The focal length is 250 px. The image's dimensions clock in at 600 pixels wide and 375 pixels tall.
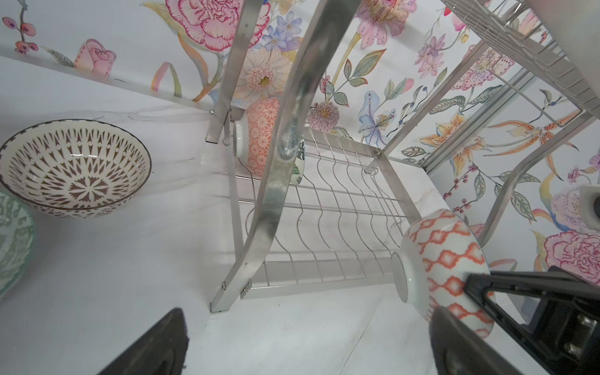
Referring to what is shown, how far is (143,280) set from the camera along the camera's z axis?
0.27m

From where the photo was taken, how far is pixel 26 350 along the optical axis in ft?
0.69

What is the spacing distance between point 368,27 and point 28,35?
0.57 metres

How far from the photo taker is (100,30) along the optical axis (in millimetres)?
398

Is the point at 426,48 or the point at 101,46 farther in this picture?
the point at 426,48

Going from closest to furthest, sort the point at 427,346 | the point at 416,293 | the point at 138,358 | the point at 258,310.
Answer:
the point at 138,358 < the point at 416,293 < the point at 258,310 < the point at 427,346

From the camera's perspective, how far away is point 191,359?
0.25 metres

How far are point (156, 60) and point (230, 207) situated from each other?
29.2 cm

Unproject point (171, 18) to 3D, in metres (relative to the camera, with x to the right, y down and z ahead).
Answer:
(-0.210, -0.259, 0.408)

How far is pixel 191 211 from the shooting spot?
0.34m

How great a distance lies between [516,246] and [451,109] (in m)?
0.39

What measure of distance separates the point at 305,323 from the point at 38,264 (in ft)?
0.92

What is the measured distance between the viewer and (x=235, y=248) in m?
0.34

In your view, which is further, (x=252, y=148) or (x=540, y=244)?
(x=540, y=244)

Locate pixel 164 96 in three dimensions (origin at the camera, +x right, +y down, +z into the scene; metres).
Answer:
(-0.257, -0.162, 0.481)

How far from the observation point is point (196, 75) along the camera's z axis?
482 mm

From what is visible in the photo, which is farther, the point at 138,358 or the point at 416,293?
the point at 416,293

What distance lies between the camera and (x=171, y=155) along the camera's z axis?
384mm

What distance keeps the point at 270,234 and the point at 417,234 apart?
13.9cm

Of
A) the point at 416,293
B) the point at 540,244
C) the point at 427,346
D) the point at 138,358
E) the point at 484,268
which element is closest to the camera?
the point at 138,358

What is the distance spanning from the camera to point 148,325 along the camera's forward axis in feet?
0.83

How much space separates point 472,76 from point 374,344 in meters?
0.68

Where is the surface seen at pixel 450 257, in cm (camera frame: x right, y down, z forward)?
(12.8, 5.5, 20.8)
